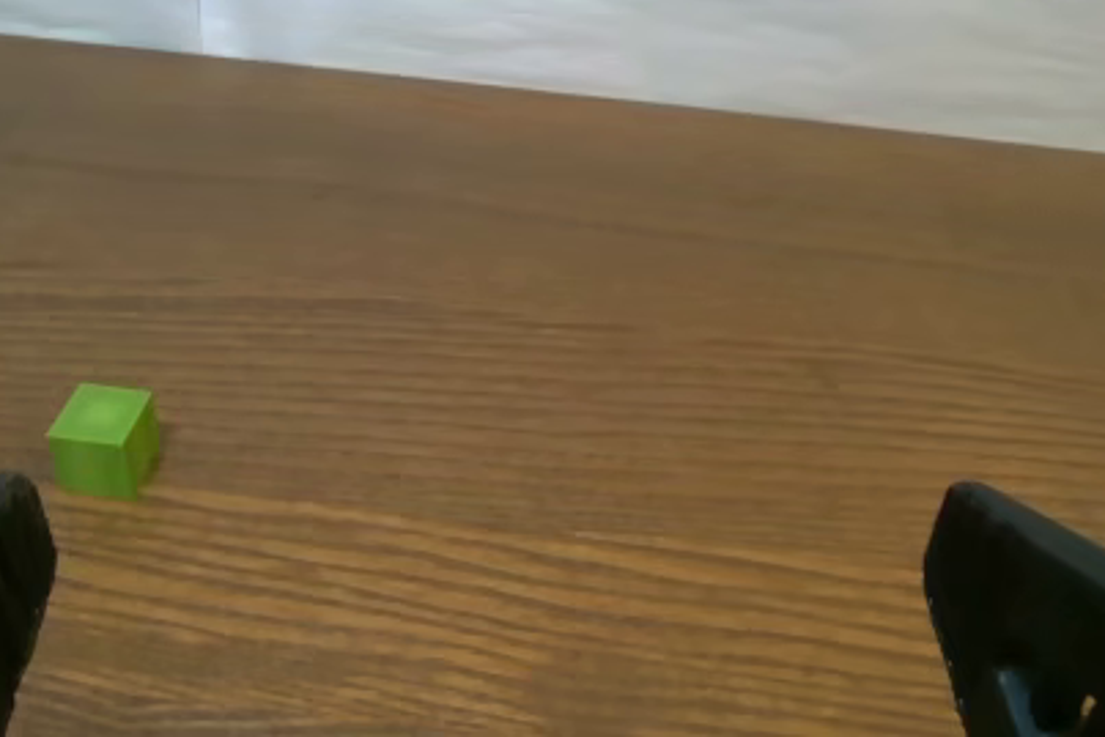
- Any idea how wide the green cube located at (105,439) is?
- 3.4 cm.
